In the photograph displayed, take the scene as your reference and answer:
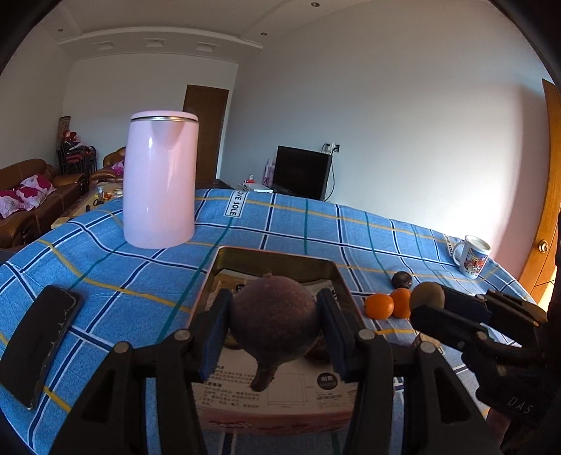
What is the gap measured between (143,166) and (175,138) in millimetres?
63

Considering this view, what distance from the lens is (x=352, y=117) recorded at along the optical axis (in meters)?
1.490

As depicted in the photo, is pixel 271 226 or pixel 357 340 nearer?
pixel 357 340

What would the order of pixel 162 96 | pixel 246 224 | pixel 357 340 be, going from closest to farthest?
pixel 357 340, pixel 246 224, pixel 162 96

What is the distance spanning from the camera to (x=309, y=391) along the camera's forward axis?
143 millimetres

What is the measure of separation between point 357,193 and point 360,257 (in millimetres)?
1338

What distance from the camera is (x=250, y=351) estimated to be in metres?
0.089

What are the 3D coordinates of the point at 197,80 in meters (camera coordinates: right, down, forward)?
(-1.499, -3.107, 3.125)

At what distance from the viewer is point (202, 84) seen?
322.1 cm

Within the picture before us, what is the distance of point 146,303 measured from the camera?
0.631ft

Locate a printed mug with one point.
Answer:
(471, 255)

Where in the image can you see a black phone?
[36, 341]

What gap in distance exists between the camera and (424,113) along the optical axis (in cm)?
97.3

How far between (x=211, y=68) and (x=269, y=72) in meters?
1.666

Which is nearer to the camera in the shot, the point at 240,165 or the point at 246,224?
the point at 246,224

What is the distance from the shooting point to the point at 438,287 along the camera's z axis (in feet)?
0.346

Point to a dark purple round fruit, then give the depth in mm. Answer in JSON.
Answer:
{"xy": [275, 323], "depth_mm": 88}

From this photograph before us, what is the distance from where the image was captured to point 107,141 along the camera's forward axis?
105.86 inches

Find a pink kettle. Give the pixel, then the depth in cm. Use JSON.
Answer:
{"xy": [160, 178], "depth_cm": 27.3}

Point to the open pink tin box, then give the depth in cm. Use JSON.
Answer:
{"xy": [280, 257], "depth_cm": 26.6}

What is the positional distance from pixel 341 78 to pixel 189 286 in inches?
82.45

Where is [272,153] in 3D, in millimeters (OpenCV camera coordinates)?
(-29, -1082, 2554)
